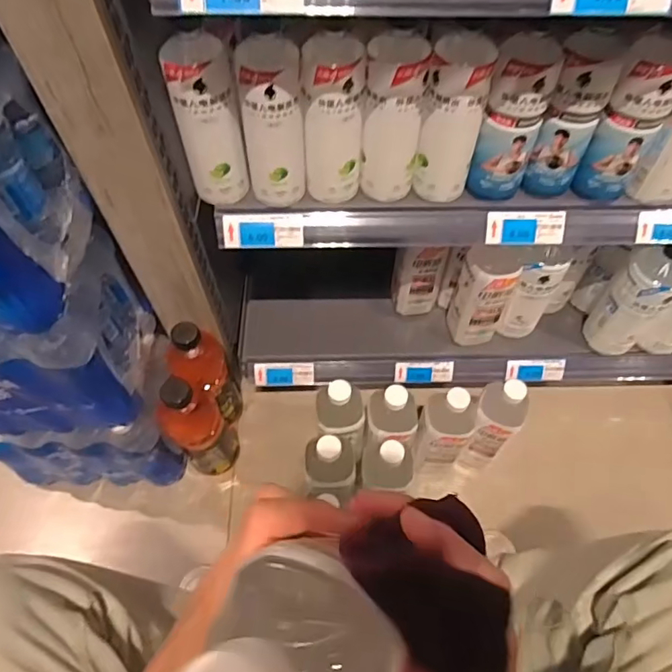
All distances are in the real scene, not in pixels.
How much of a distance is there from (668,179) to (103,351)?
0.708 metres

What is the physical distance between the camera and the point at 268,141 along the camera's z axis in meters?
0.579

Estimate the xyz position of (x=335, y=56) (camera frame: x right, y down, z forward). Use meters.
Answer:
(0.000, -0.286, 0.538)

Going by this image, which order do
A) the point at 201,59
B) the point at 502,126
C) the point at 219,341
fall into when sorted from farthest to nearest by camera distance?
the point at 219,341 > the point at 502,126 > the point at 201,59

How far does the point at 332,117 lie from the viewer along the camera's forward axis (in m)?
0.558

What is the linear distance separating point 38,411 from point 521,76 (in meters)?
0.669

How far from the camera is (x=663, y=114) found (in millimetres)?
575

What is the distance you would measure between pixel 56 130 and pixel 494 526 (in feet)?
2.543

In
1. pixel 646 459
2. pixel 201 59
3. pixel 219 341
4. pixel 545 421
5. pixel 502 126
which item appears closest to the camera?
pixel 201 59

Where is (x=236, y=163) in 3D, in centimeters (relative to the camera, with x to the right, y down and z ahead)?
(-11.7, -20.2, 61.5)

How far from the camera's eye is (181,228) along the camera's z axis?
0.624m

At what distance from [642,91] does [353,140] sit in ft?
1.006

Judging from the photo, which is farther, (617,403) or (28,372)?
(617,403)

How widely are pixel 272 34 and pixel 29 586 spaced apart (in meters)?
0.532

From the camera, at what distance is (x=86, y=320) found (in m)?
0.582

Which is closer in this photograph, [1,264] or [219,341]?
[1,264]

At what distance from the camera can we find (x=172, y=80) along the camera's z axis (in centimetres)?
52.5

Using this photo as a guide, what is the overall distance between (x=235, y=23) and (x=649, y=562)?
0.648 m

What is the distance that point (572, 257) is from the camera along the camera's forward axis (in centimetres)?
76.1

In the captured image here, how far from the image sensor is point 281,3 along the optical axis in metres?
0.430

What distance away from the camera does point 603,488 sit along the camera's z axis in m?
0.935

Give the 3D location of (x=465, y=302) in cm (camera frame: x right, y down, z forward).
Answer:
(19.9, -5.2, 79.6)

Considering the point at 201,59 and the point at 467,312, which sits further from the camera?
the point at 467,312
